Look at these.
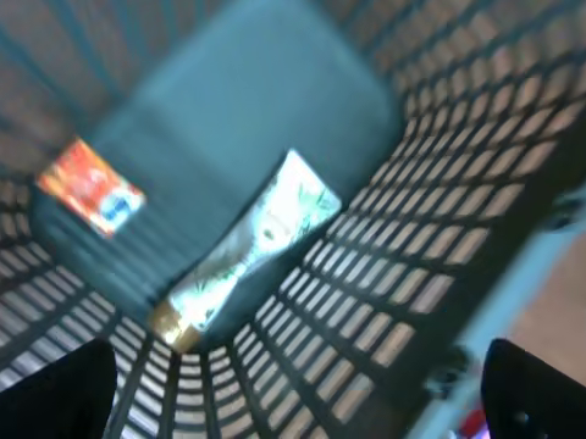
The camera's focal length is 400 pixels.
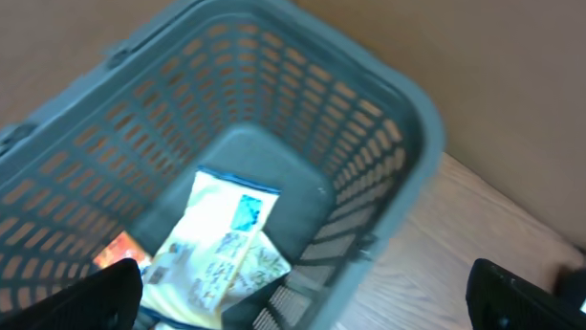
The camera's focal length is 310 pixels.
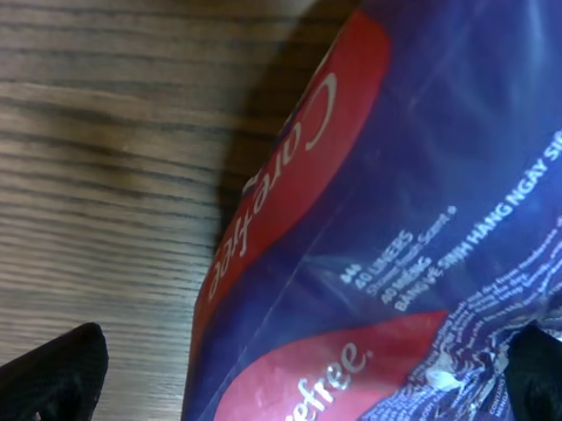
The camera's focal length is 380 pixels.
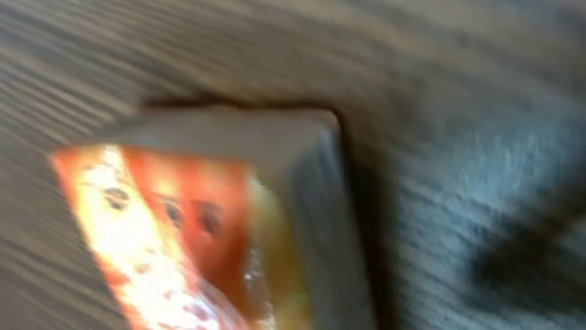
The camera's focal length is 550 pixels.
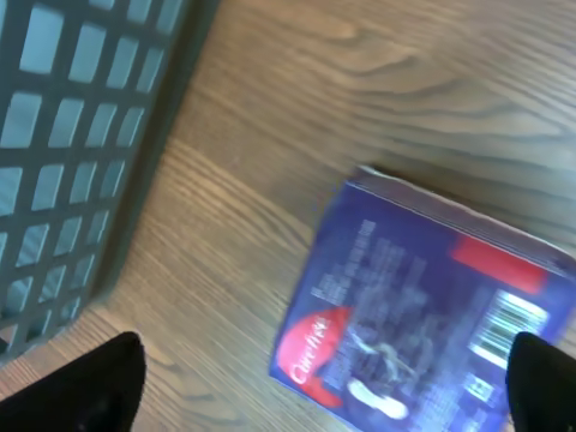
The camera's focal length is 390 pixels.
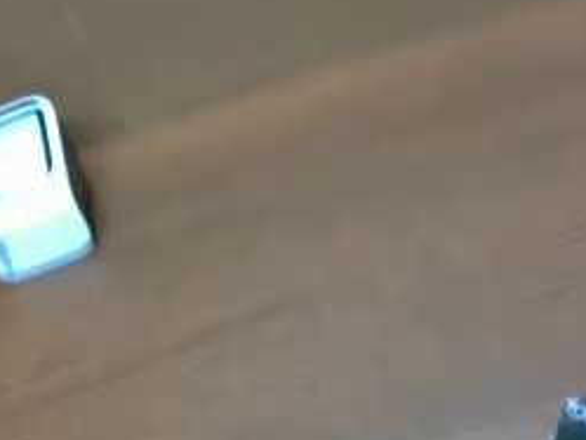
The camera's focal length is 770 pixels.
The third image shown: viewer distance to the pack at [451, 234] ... 59 millimeters
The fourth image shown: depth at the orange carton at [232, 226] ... 82 millimeters
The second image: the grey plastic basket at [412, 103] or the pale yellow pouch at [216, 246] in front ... the grey plastic basket
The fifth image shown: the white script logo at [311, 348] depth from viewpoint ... 207 millimeters
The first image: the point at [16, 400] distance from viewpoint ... 64 millimeters
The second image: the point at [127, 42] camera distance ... 293 millimeters
